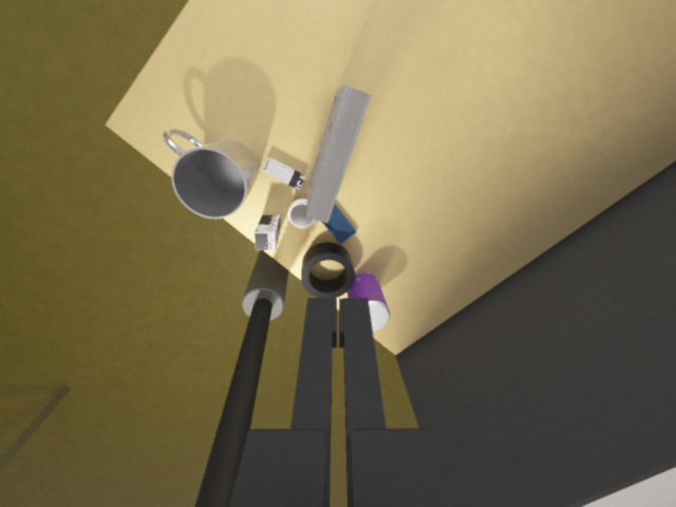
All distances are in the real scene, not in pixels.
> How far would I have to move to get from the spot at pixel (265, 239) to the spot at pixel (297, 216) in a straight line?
93 mm
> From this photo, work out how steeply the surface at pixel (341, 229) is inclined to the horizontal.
0 degrees
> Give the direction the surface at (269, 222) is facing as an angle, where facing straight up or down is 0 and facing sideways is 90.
90 degrees
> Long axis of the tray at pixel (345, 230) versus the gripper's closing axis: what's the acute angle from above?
53 degrees
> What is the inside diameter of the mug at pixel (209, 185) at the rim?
93 mm
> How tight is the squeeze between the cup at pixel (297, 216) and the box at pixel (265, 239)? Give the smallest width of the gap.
21 mm
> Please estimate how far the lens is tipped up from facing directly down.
28 degrees
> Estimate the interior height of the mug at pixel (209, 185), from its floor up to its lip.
119 mm
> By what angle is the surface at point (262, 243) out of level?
0 degrees
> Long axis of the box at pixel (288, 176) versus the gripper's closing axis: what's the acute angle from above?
29 degrees
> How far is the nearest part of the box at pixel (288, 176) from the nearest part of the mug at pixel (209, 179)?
8 mm
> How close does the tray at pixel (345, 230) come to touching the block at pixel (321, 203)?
19 mm
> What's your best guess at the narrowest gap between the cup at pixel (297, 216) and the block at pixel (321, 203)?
11 mm
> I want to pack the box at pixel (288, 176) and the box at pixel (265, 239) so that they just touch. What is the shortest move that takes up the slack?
66 mm
